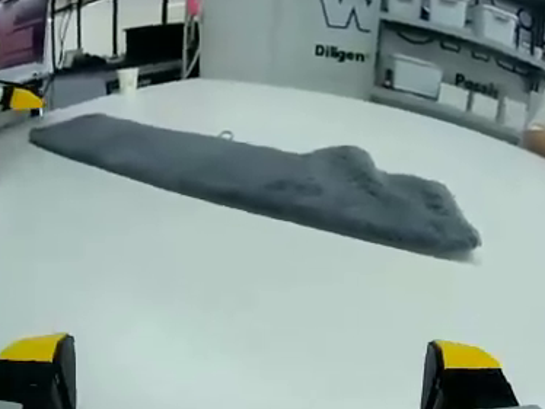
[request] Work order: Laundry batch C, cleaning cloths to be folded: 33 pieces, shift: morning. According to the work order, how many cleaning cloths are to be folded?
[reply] The work order specifies 33 pieces to be folded.
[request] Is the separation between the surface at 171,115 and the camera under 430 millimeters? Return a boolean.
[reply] false
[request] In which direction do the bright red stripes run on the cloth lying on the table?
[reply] The cloth is plain grey, without stripes.
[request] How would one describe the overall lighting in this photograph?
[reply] Bright indoor lighting
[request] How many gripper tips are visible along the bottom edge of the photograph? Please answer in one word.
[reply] Two
